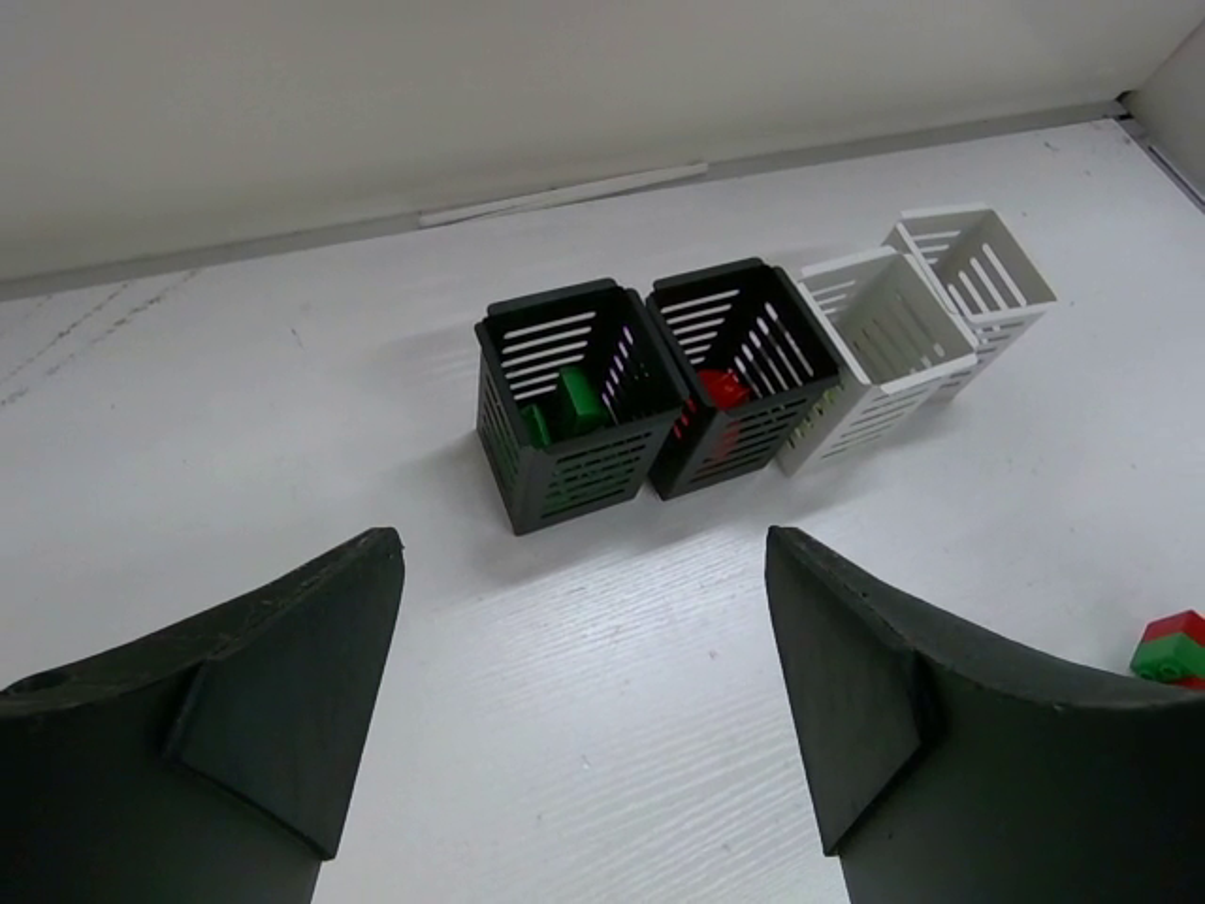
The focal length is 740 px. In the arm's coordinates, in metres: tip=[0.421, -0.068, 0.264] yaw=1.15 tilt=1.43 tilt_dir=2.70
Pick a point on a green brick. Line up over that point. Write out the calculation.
Green brick: pixel (1173, 658)
Going straight down, the gripper lands at: (509, 751)
Gap right in the picture ≈ 0.378 m
Gap up in the picture ≈ 0.055 m
Picture right, in the arm's axes = (cos(yaw), sin(yaw)) = (cos(1.15), sin(1.15)) = (0.408, 0.913)
Picture up, in the arm's axes = (-sin(yaw), cos(yaw)) = (-0.913, 0.408)
Move = gap right · picture right + gap up · picture up = 0.378 · (0.408, 0.913) + 0.055 · (-0.913, 0.408) = (0.104, 0.368) m
Goal = tip + move = (0.421, -0.068) + (0.104, 0.368) = (0.525, 0.300) m
Length of the move = √(0.104² + 0.368²) = 0.382 m
Lined up to begin with (within 0.02 m)? 0.382 ≥ 0.02, so no
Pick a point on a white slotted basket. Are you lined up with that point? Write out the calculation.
White slotted basket: pixel (964, 245)
Going straight down, the gripper lands at: (509, 751)
Gap right in the picture ≈ 0.273 m
Gap up in the picture ≈ 0.307 m
Picture right, in the arm's axes = (cos(yaw), sin(yaw)) = (cos(1.15), sin(1.15)) = (0.408, 0.913)
Picture up, in the arm's axes = (-sin(yaw), cos(yaw)) = (-0.913, 0.408)
Move = gap right · picture right + gap up · picture up = 0.273 · (0.408, 0.913) + 0.307 · (-0.913, 0.408) = (-0.169, 0.375) m
Goal = tip + move = (0.421, -0.068) + (-0.169, 0.375) = (0.252, 0.307) m
Length of the move = √((-0.169)² + 0.375²) = 0.411 m
Lined up (within 0.02 m)? 0.411 ≥ 0.02, so no
